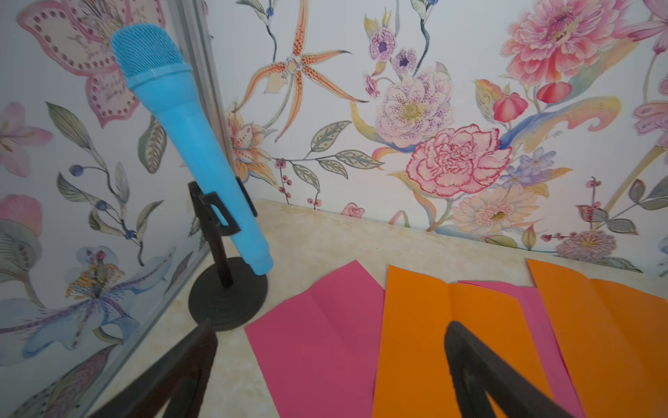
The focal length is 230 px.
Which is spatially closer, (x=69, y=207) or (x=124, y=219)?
(x=69, y=207)

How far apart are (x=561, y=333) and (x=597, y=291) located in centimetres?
13.9

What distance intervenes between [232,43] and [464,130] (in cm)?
39.7

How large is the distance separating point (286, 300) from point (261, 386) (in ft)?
0.345

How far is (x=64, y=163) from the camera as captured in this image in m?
0.247

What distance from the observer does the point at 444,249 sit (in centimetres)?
45.8

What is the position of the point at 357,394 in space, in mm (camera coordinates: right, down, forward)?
(31, 209, 275)

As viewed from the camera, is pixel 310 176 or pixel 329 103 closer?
pixel 329 103

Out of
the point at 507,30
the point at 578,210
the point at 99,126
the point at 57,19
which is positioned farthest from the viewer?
the point at 578,210

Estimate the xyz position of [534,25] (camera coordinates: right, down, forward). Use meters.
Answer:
(0.258, -0.211, 0.295)

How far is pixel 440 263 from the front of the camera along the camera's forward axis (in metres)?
0.431

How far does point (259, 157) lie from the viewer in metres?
0.489

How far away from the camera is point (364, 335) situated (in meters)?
0.327

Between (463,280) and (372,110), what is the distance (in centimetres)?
31.5

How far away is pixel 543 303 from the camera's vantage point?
1.248ft

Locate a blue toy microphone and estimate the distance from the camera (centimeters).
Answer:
[188, 144], 20.6 centimeters

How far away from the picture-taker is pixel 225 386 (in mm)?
274

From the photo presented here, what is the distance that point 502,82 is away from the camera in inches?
13.12
